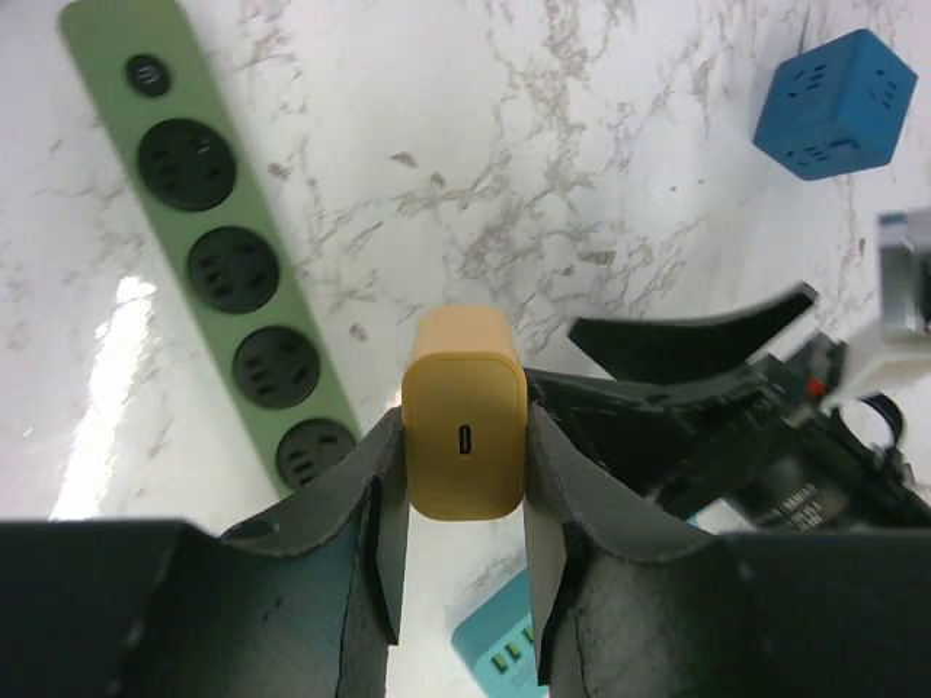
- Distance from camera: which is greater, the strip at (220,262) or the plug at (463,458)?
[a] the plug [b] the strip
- [b]
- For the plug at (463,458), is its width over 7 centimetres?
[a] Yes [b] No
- [b]
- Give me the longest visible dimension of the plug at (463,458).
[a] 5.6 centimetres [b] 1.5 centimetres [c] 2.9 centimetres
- [a]
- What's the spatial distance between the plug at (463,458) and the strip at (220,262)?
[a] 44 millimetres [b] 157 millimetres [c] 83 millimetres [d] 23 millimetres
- [b]
